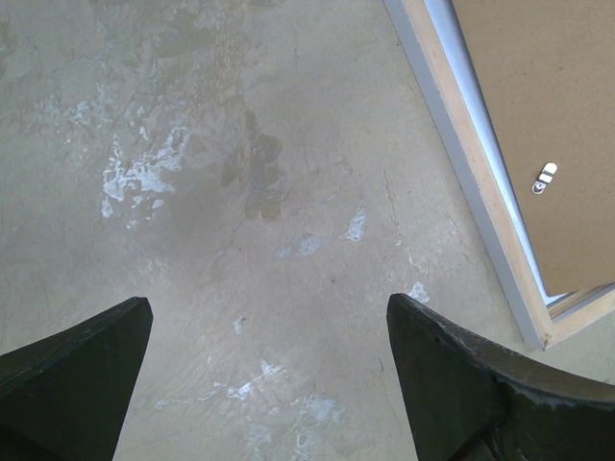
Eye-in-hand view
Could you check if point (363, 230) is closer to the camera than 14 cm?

No

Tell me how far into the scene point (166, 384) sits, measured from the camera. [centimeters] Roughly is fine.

28 cm, roughly.

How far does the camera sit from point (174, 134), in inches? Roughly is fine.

Its depth is about 10 in.

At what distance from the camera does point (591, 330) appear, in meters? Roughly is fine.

It's about 0.34 m away.

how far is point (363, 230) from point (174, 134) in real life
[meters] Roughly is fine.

0.14 m or so.

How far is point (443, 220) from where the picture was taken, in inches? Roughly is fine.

12 in.

